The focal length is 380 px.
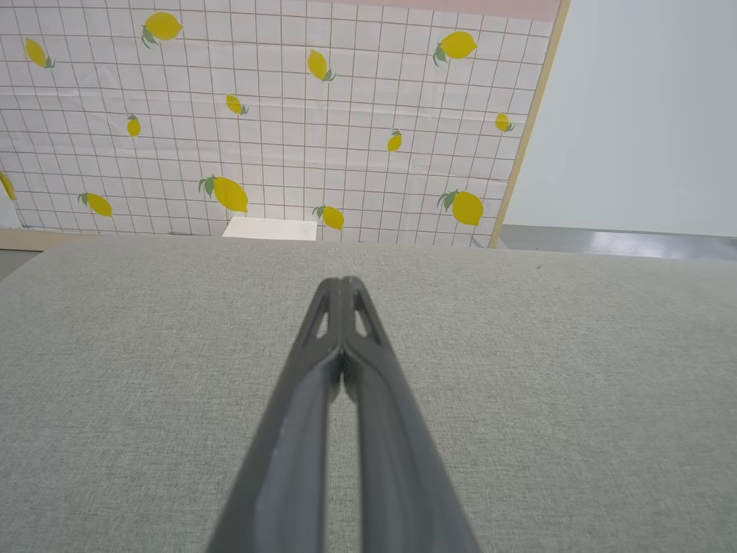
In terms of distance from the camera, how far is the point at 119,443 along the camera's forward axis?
208 millimetres

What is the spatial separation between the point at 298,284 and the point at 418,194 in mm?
606

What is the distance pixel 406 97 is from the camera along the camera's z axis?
0.77 m

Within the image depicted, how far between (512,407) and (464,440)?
0.04 m

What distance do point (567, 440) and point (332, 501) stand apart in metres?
0.15

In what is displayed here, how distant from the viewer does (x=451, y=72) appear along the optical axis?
75.3 centimetres

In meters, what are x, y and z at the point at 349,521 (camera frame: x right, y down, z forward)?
(-0.010, 0.124, 0.194)

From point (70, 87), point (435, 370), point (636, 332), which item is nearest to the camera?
point (435, 370)

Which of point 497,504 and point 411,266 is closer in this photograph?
point 497,504

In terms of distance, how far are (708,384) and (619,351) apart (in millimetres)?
64

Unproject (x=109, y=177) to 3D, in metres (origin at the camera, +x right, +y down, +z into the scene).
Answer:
(-0.599, -0.229, 0.806)

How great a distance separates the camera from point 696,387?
30.0 cm

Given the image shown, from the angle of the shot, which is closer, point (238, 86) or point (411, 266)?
point (411, 266)

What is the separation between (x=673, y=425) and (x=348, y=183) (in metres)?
0.72

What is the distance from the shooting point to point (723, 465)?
247mm

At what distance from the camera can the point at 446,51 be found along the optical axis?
73.2cm

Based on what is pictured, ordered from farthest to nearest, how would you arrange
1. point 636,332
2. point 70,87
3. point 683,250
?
point 683,250 > point 70,87 > point 636,332

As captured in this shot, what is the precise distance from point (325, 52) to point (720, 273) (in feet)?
2.28

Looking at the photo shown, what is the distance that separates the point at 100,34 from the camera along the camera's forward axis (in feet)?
2.12

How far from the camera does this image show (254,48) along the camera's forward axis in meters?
0.69

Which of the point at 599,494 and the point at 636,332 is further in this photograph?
the point at 636,332

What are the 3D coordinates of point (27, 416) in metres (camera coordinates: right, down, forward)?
(-0.214, 0.089, 0.214)

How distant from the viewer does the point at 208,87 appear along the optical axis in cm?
72.3
